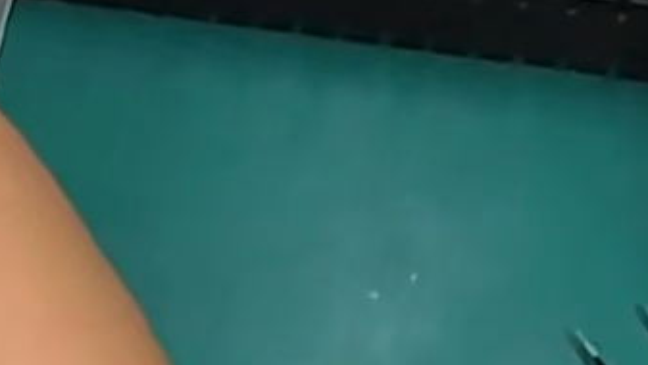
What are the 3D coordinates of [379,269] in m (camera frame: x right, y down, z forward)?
(0.016, 0.025, 0.370)

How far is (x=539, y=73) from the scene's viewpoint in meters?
0.431

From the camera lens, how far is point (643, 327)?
0.352 m

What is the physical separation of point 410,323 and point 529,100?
4.07 inches

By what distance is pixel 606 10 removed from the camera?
40.8 centimetres

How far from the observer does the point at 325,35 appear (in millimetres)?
441

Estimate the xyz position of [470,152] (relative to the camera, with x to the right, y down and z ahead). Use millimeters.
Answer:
(46, -10, 407)

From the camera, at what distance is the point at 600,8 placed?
40.7cm

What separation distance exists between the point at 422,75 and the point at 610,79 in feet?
0.202

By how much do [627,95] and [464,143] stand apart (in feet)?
0.185

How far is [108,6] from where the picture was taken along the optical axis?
1.473ft

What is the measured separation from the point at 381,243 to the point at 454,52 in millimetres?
87

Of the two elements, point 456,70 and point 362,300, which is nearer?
point 362,300

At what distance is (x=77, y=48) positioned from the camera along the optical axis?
0.459 meters

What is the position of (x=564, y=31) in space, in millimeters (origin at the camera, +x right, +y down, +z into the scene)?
(78, -49, 418)

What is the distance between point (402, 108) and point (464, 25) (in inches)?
1.37

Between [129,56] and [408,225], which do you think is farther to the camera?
[129,56]

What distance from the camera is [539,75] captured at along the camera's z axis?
1.413 feet

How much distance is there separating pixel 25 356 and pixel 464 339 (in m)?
0.128

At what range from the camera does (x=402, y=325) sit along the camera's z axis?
35.8 centimetres
